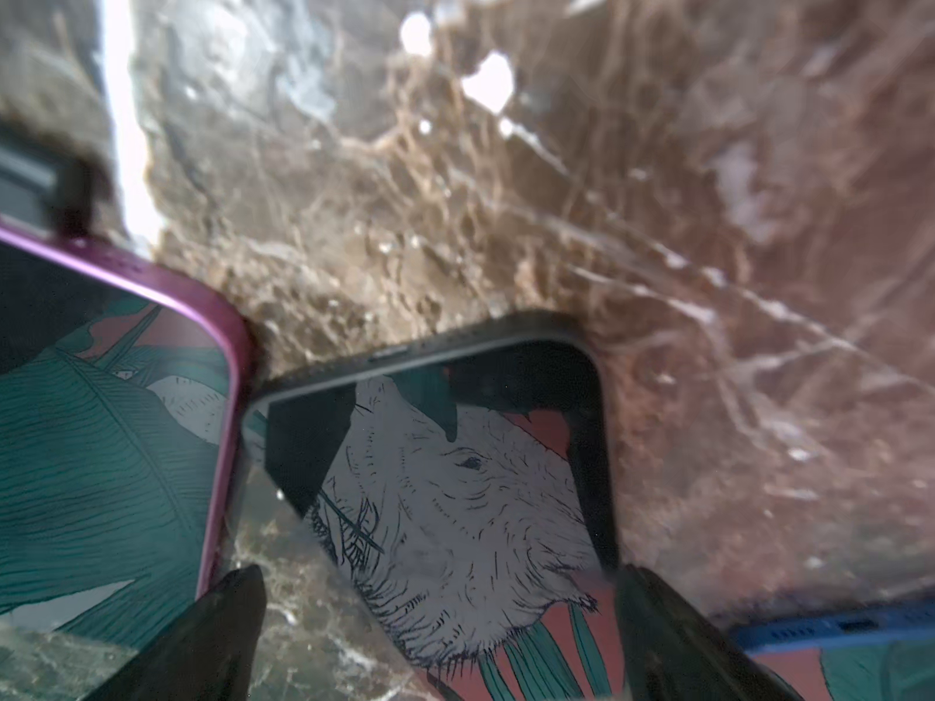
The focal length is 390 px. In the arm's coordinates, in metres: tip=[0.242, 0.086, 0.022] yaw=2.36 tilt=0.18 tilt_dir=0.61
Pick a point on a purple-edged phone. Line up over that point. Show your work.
Purple-edged phone: at (30, 425)
Going straight down, the gripper lands at: (438, 527)
Offset right in the image ≈ -0.090 m
Offset up in the image ≈ 0.035 m
Image right, in the arm's axes = (cos(yaw), sin(yaw)) = (cos(2.36), sin(2.36)) = (-0.710, 0.704)
Image up, in the arm's axes = (-sin(yaw), cos(yaw)) = (-0.704, -0.710)
Move = offset right × image right + offset up × image up = -0.090 × (-0.710, 0.704) + 0.035 × (-0.704, -0.710) = (0.039, -0.088) m
New position = tip + move = (0.242, 0.086) + (0.039, -0.088) = (0.281, -0.002) m
Length of the move = √(0.039² + (-0.088)²) = 0.096 m
Lined up to begin with (within 0.02 m)? 0.096 ≥ 0.02, so no
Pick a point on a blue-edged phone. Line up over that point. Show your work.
Blue-edged phone: at (849, 631)
Going straight down, the gripper lands at: (438, 527)
Offset right in the image ≈ 0.119 m
Offset up in the image ≈ -0.028 m
Image right, in the arm's axes = (cos(yaw), sin(yaw)) = (cos(2.36), sin(2.36)) = (-0.710, 0.704)
Image up, in the arm's axes = (-sin(yaw), cos(yaw)) = (-0.704, -0.710)
Move = offset right × image right + offset up × image up = 0.119 × (-0.710, 0.704) + (-0.028) × (-0.704, -0.710) = (-0.065, 0.104) m
New position = tip + move = (0.242, 0.086) + (-0.065, 0.104) = (0.177, 0.190) m
Length of the move = √((-0.065)² + 0.104²) = 0.123 m
Lined up to begin with (within 0.02 m)? 0.123 ≥ 0.02, so no
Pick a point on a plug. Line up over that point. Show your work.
Plug: at (11, 164)
Going straight down, the gripper lands at: (438, 527)
Offset right in the image ≈ -0.062 m
Offset up in the image ≈ 0.085 m
Image right, in the arm's axes = (cos(yaw), sin(yaw)) = (cos(2.36), sin(2.36)) = (-0.710, 0.704)
Image up, in the arm's axes = (-sin(yaw), cos(yaw)) = (-0.704, -0.710)
Move = offset right × image right + offset up × image up = -0.062 × (-0.710, 0.704) + 0.085 × (-0.704, -0.710) = (-0.016, -0.104) m
New position = tip + move = (0.242, 0.086) + (-0.016, -0.104) = (0.226, -0.018) m
Length of the move = √((-0.016)² + (-0.104)²) = 0.105 m
Lined up to begin with (within 0.02 m)? 0.105 ≥ 0.02, so no
